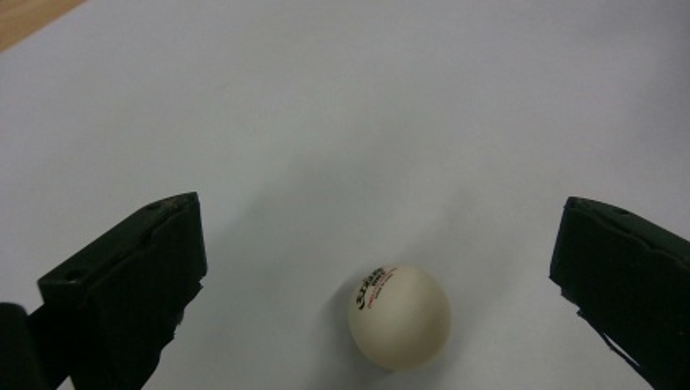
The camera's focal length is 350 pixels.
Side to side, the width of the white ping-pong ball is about 3.8 cm.
